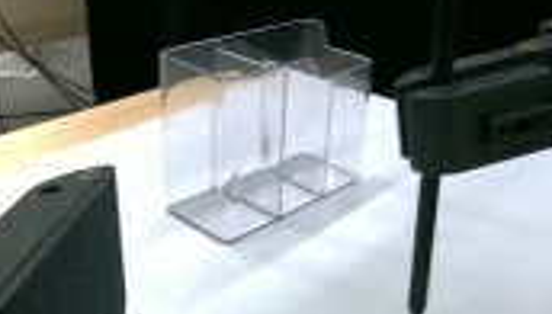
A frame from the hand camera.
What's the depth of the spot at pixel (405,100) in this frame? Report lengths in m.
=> 0.186 m
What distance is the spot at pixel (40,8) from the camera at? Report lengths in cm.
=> 172.2 cm
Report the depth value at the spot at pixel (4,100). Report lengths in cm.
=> 177.7 cm
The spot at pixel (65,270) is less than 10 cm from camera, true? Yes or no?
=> yes
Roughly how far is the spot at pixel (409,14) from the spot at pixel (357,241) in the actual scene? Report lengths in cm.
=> 80.4 cm
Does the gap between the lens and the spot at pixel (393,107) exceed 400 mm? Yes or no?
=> yes
